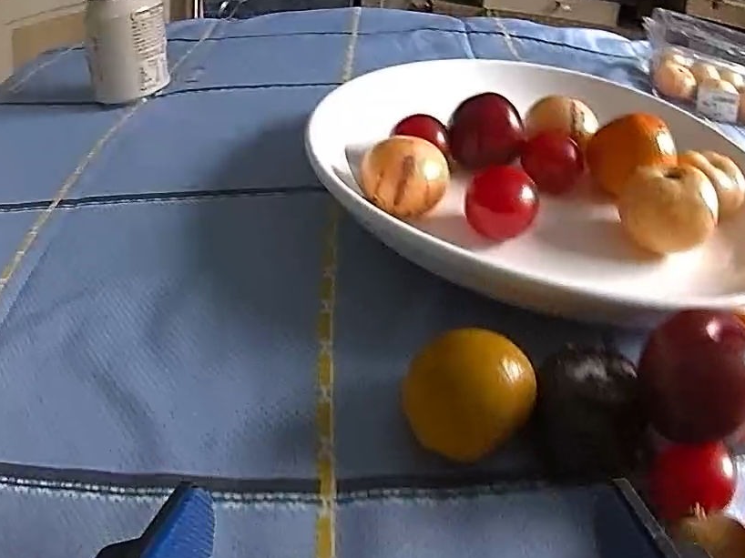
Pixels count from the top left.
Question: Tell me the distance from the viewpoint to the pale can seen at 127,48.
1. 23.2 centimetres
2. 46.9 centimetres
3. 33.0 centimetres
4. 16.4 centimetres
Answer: 3

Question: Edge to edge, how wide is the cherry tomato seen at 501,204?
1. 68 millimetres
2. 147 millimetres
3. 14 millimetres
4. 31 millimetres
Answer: 4

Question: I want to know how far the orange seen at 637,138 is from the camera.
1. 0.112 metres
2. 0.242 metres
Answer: 2

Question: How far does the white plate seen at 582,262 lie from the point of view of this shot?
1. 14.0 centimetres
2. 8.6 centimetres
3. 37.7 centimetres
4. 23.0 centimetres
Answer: 4

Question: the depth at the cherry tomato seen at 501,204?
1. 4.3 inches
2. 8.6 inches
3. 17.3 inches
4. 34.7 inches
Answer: 2

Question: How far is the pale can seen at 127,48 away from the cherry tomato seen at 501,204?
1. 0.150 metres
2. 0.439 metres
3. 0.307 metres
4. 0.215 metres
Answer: 3

